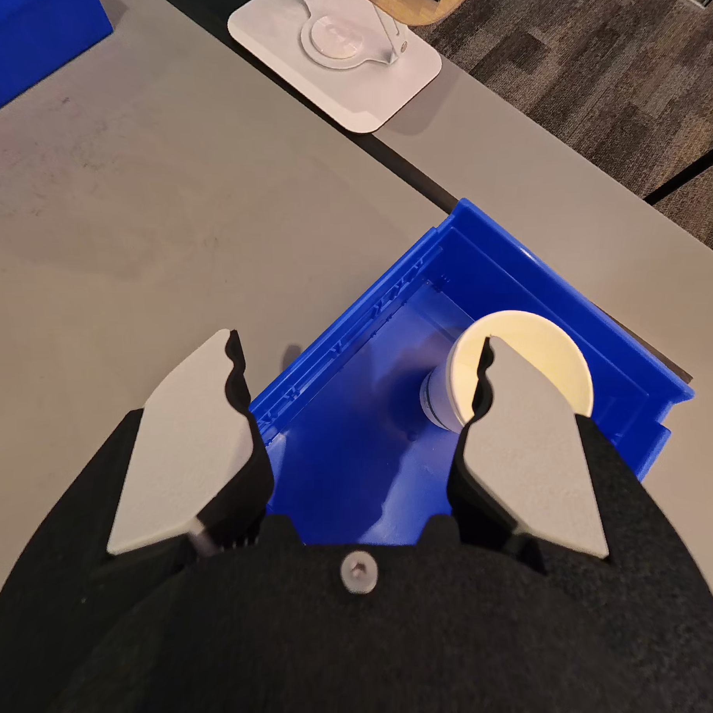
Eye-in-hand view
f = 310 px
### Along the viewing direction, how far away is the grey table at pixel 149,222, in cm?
I'd estimate 31.8 cm.

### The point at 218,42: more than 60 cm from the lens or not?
no

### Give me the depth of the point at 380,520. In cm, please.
27.7 cm or so.

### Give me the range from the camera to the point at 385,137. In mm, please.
359 mm or so.

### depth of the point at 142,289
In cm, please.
The camera is 30.4 cm from the point at 142,289.

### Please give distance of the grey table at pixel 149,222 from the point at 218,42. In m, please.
Roughly 0.242 m.

